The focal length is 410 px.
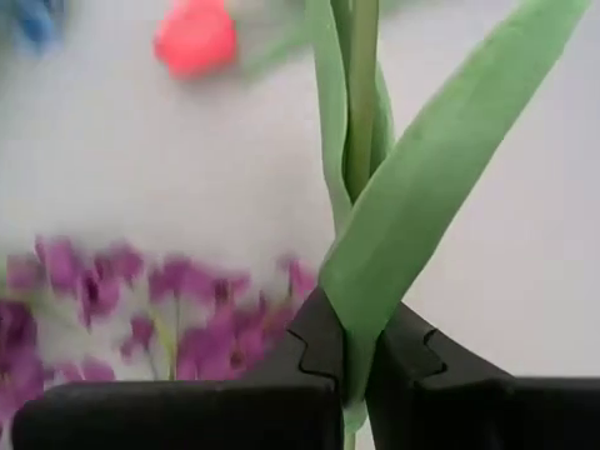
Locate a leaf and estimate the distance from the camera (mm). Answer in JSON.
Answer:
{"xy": [350, 306], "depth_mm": 81}

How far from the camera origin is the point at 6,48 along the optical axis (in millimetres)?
252

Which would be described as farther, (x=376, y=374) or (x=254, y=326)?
(x=254, y=326)

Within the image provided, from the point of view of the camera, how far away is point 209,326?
0.826 ft

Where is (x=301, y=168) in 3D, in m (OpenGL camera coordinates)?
(0.001, 0.035, -0.254)

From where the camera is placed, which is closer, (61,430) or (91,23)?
(61,430)

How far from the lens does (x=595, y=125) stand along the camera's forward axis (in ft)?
0.832

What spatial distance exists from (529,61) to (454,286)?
21.0cm

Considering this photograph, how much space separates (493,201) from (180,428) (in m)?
0.258

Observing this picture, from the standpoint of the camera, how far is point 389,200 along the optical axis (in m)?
0.073

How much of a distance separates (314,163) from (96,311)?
6.46 inches

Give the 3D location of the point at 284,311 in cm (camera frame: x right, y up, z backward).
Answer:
(-1.0, -5.5, -25.5)

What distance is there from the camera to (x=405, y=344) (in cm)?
6.8

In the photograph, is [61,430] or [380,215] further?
[380,215]

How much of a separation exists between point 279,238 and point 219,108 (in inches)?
3.51

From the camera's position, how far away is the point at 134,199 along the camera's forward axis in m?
0.254

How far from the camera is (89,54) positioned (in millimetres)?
252

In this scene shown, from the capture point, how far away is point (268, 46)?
0.252m
